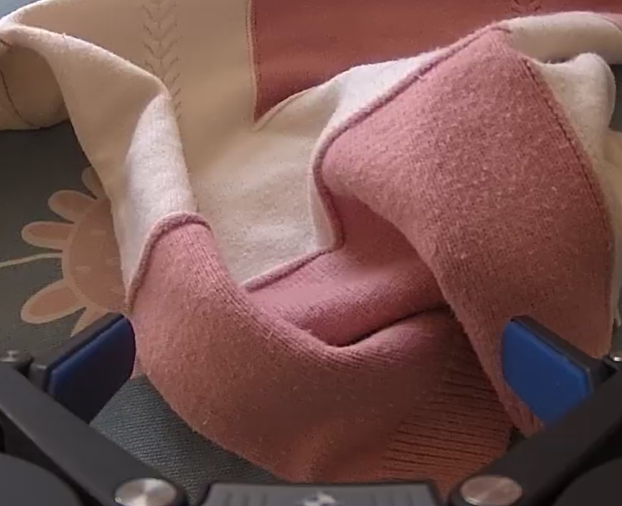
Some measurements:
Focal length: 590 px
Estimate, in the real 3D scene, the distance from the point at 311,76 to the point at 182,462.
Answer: 21.3 centimetres
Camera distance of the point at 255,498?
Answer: 6.6 centimetres
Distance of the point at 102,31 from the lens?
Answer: 29.5 centimetres
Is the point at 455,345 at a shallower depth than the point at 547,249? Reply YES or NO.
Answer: NO
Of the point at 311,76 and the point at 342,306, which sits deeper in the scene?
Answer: the point at 311,76
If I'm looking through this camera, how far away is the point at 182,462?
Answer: 21.1 centimetres
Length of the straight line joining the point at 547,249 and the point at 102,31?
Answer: 25.8 centimetres
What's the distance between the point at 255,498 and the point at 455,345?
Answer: 12.8 centimetres
